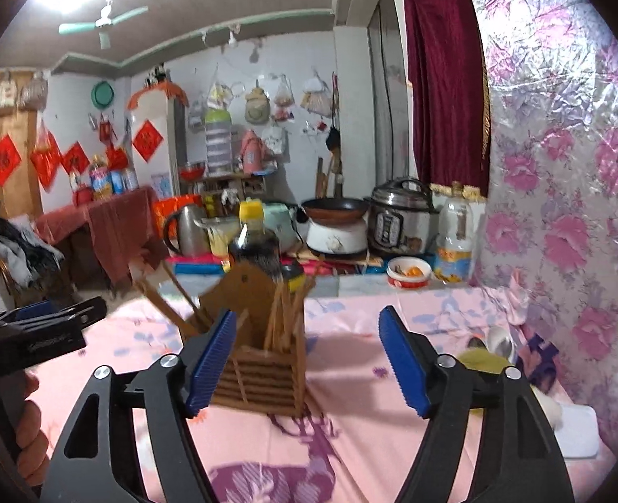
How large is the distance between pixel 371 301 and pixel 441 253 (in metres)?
0.250

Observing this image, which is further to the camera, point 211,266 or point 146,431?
point 211,266

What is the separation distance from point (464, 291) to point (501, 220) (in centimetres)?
20.0

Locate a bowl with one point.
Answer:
(408, 271)

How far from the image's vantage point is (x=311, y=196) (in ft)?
7.962

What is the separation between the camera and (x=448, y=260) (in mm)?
587

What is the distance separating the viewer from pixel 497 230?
1.615 ft

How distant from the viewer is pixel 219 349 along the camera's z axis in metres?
0.099

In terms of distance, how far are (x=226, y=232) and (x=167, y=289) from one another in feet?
1.111

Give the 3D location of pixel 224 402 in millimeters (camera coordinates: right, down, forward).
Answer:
(-115, 208, 282)

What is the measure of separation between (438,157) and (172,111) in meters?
2.349

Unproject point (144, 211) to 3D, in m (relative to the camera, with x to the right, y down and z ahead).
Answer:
(-1.379, -0.332, 1.730)

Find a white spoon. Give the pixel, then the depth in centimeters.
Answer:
[497,339], 33.6 centimeters

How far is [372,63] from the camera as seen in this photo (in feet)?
5.673

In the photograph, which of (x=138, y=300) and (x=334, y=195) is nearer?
(x=138, y=300)

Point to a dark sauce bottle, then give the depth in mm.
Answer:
(255, 239), 323 mm

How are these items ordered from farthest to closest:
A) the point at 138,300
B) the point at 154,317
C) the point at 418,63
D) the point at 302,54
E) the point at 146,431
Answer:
the point at 302,54 → the point at 418,63 → the point at 138,300 → the point at 154,317 → the point at 146,431

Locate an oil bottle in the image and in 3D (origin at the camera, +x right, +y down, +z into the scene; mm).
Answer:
[452, 239], at (392, -31, 596)

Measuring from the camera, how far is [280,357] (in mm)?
249

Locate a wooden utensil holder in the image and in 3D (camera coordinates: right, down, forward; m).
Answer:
(263, 376), at (-0.053, 0.146, 0.263)

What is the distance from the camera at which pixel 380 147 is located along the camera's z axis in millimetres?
2017

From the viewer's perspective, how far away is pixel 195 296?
656mm
